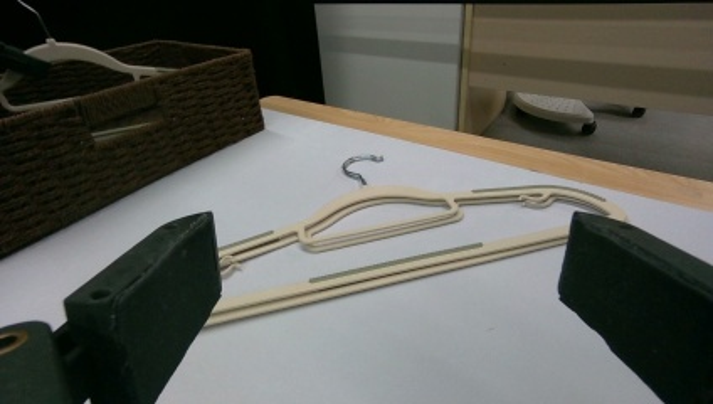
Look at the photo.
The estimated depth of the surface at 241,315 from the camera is 0.280 m.
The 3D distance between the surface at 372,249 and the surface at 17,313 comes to 0.302 m.
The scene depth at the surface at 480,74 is 1.450 m.
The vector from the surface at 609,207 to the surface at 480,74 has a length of 1.246 m.
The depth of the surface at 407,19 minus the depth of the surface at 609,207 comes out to 1.118 m.
